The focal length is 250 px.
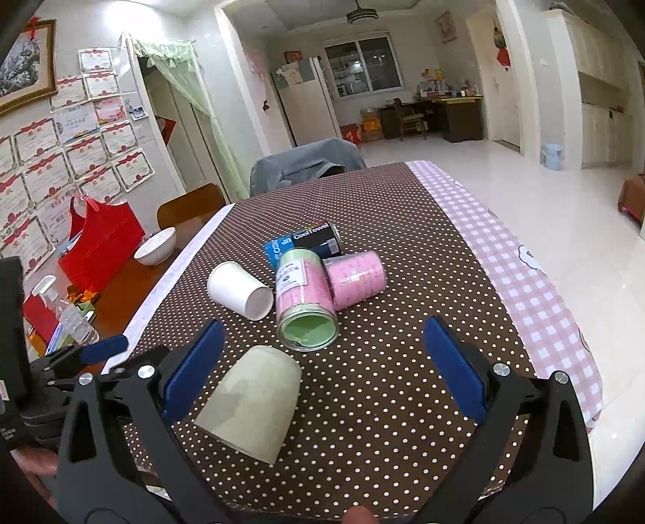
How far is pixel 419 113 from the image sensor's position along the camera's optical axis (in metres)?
3.817

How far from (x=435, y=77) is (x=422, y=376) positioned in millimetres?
5433

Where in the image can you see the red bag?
(101, 246)

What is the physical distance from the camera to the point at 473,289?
0.271m

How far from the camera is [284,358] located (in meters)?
0.215

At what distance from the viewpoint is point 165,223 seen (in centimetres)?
107.3

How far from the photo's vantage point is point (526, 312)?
213 millimetres

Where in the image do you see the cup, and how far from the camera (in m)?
(252, 403), 0.166 m

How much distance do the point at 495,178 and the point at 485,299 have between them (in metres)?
2.382

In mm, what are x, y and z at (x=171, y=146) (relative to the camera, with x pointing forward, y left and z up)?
(2004, 1528, 1036)

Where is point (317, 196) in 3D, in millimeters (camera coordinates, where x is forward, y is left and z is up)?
(673, 17, 146)

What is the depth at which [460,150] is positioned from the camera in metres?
2.864

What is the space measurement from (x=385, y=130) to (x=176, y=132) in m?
3.588

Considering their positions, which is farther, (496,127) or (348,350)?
(496,127)

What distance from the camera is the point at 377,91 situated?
4.107m

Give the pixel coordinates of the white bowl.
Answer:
[155,250]

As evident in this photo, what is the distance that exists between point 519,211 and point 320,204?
1.728 metres

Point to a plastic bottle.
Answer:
(75, 321)

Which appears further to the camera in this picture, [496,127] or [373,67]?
[373,67]

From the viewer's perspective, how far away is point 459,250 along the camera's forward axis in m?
0.335

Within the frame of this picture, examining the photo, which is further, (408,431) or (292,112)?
(292,112)

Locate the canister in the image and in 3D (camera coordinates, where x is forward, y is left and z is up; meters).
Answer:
(306,298), at (0.262, 0.018, -0.052)
